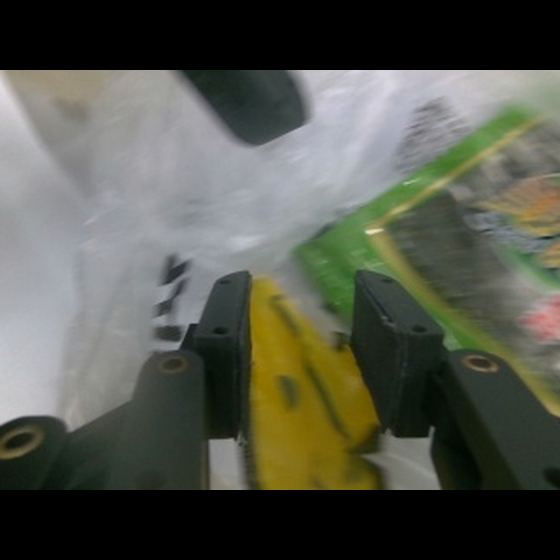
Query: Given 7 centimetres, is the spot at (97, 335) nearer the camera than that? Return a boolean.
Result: False
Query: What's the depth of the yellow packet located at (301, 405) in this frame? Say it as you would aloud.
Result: Nine centimetres
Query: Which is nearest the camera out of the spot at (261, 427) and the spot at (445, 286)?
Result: The spot at (261, 427)
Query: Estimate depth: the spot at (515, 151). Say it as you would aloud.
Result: Fourteen centimetres
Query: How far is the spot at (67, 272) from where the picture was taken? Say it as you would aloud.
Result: Eighteen centimetres
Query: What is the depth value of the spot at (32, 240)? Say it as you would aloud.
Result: Nineteen centimetres
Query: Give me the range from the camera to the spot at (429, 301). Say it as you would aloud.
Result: Twelve centimetres
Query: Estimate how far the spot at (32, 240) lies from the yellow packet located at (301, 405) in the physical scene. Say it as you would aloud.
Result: Seventeen centimetres
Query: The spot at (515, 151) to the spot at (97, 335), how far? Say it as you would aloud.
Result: Eighteen centimetres
